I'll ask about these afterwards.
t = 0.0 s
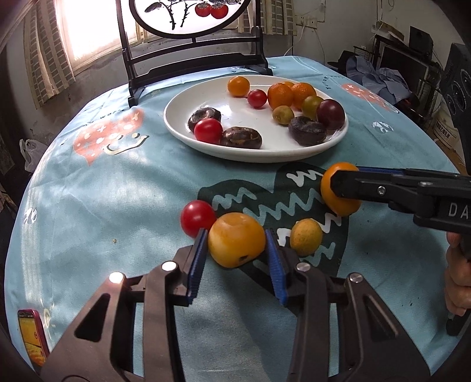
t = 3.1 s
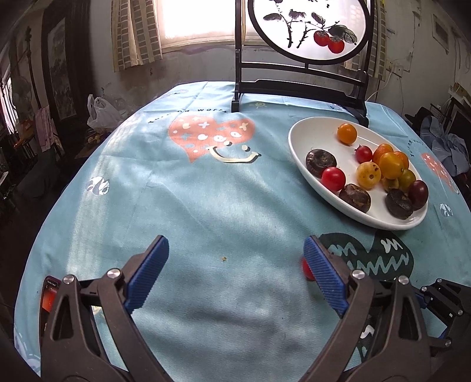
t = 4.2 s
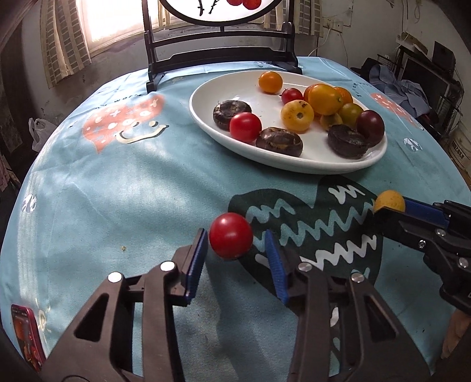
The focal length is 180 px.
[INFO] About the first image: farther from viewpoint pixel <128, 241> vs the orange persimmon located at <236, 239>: Pixel <128, 241>
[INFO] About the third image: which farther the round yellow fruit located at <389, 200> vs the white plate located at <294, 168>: The white plate
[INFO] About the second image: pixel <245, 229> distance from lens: 178 mm
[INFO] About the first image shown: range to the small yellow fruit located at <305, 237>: 117 mm
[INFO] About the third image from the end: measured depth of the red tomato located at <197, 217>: 129 mm
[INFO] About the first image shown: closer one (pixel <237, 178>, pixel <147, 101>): Pixel <237, 178>
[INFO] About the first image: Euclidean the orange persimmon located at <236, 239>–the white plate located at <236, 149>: 77 mm
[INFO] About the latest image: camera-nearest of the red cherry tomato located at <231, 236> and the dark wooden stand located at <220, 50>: The red cherry tomato
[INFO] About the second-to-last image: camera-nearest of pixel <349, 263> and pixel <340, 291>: Pixel <340, 291>
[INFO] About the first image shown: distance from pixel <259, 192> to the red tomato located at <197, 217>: 63 mm
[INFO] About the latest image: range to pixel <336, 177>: 157 mm
